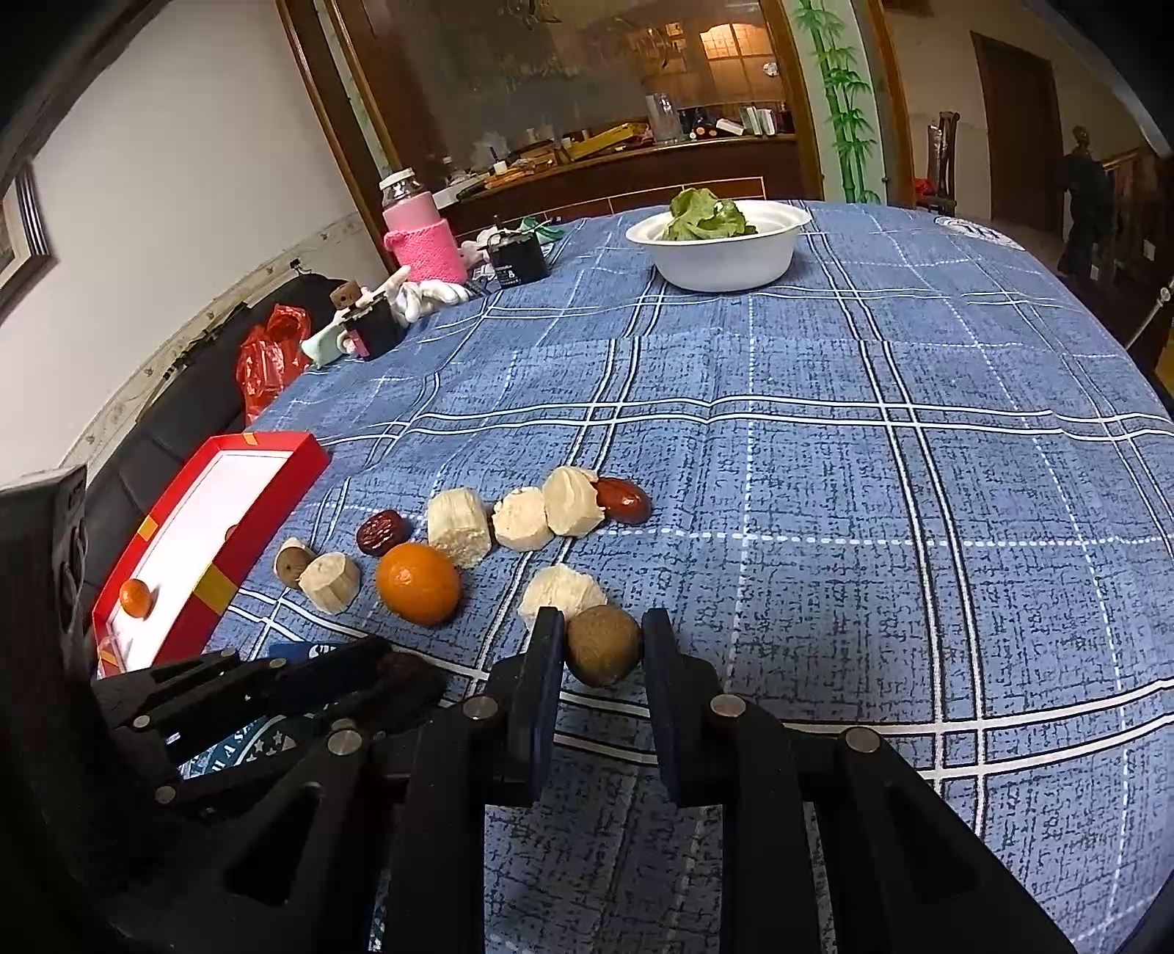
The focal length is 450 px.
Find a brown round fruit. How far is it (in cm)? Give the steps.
Pixel: (601, 637)
Opposite edges: (602, 605), (602, 687)
Span in the image = 687 - 605 = 82 px
Physical span: about 2.2 cm
Distance from the camera = focal length * physical span / span in the image = 450 * 2.2 / 82 = 12.1 cm
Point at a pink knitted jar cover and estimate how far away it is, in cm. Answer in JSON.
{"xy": [430, 249], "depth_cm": 47.3}
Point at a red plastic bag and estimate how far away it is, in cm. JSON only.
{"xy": [271, 359], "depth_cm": 80.3}
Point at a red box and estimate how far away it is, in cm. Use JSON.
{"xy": [234, 501], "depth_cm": 30.7}
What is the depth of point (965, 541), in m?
0.131
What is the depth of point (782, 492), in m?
0.174
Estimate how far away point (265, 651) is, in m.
0.182
